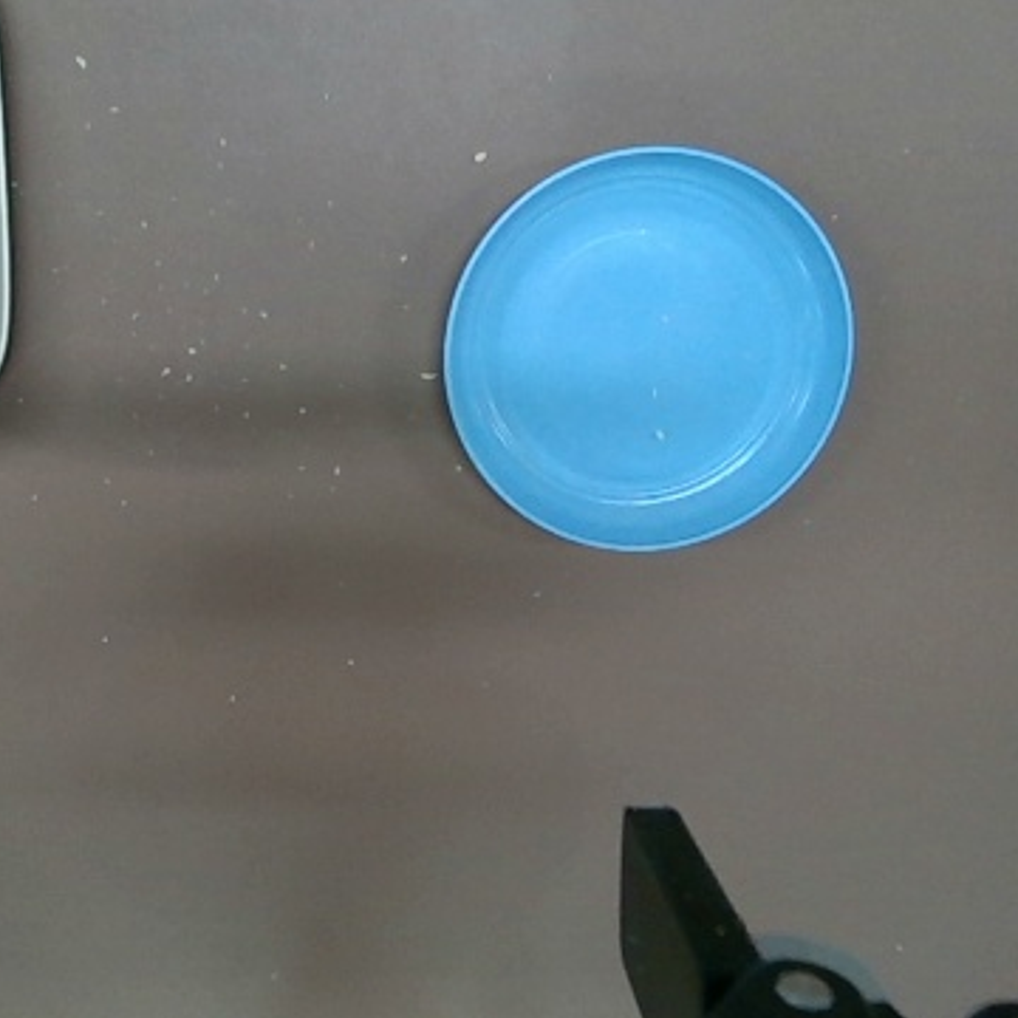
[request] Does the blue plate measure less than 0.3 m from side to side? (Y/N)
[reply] Y
